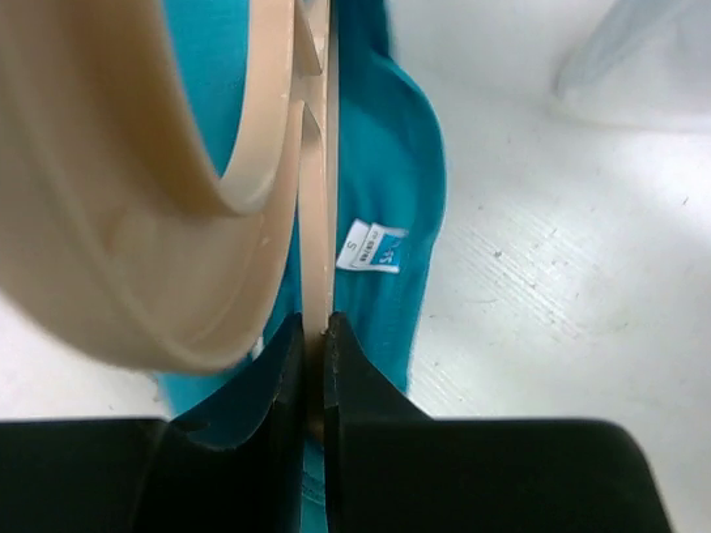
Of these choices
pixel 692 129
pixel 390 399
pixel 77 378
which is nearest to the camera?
pixel 390 399

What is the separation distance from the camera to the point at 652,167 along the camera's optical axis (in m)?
0.363

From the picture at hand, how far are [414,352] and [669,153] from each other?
225 millimetres

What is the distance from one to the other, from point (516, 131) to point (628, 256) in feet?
0.382

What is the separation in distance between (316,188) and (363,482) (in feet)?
0.359

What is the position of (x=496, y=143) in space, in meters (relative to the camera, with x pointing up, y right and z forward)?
(0.089, 0.101, 0.375)

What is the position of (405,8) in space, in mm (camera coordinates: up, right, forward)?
(197, 38, 390)

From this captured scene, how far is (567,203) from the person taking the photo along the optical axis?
367 mm

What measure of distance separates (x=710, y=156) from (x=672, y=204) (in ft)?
0.139

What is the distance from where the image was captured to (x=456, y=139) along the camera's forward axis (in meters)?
0.379

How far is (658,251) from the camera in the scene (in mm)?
358

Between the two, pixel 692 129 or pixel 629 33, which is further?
pixel 692 129

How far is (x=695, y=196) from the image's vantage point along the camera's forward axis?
358 millimetres

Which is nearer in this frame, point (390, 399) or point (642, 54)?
point (390, 399)

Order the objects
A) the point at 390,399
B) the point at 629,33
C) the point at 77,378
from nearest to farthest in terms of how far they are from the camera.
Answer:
the point at 390,399, the point at 629,33, the point at 77,378

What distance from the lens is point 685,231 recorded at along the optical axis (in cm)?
35.7

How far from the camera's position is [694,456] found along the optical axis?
13.67 inches

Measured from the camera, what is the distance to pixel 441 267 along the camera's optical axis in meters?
0.373

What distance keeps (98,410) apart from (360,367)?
36.6 centimetres

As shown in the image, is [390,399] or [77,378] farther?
[77,378]

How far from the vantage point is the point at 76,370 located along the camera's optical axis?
1.303 feet

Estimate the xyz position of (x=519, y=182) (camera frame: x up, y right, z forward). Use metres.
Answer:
(0.060, 0.117, 0.372)
